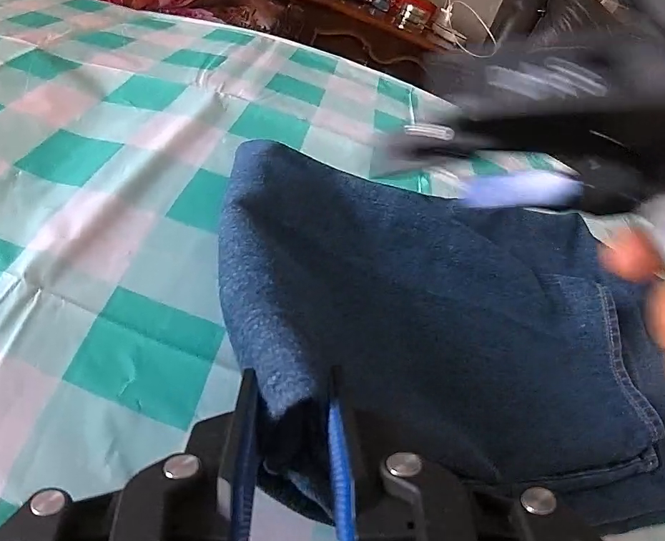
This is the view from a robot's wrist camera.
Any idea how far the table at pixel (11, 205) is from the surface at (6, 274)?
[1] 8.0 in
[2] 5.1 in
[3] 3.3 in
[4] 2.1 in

4

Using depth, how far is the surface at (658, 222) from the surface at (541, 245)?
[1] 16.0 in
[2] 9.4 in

2

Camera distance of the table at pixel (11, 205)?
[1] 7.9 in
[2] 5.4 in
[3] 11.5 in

1

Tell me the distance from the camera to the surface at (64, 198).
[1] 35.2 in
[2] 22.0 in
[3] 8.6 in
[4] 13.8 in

3

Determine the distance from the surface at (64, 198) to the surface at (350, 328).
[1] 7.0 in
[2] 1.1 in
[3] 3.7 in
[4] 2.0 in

1

